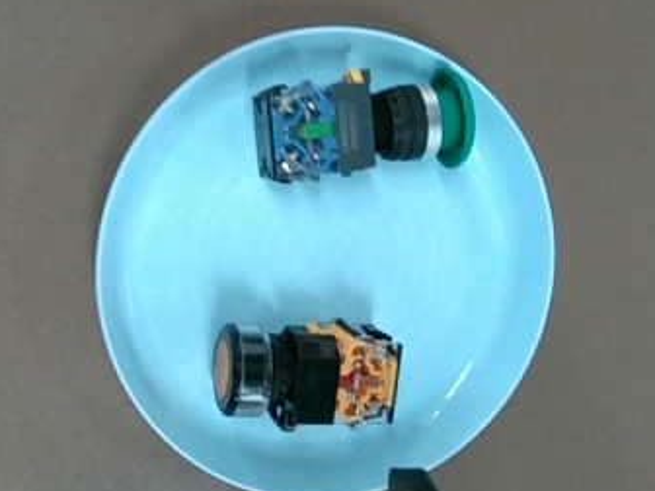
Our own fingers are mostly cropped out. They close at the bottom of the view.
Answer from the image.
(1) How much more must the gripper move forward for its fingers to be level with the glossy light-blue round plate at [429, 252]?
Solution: 0.15 metres.
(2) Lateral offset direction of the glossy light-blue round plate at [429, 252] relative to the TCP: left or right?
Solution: Right.
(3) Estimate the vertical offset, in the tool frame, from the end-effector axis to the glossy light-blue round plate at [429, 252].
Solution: Up by 0.03 metres.
